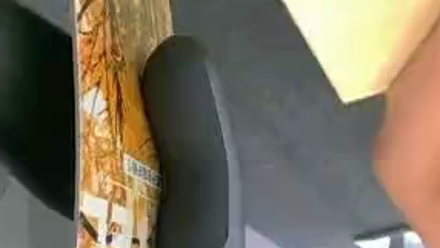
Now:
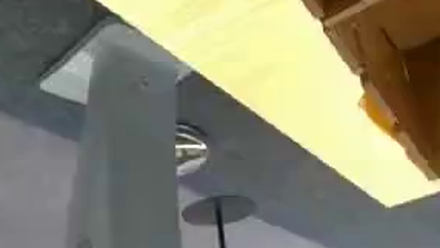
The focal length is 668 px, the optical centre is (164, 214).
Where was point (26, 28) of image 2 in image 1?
out of view
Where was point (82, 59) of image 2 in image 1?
out of view
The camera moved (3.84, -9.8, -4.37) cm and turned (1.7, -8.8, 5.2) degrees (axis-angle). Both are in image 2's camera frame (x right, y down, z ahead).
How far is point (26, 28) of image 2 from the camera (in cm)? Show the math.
In image 1: out of view, so can't triangulate
Depth by eye ≈ 146.0 cm
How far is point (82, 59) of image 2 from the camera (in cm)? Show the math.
In image 1: out of view, so can't triangulate
Depth by eye ≈ 152.3 cm
